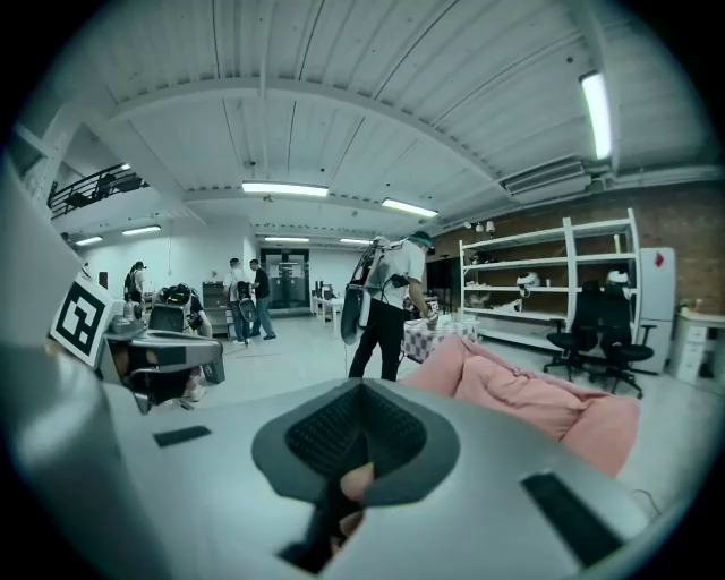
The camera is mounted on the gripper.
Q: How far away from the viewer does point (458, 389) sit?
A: 478 mm
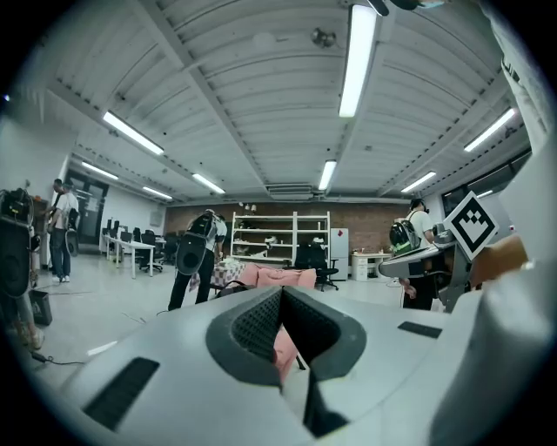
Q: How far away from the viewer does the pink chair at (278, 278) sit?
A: 1016 mm
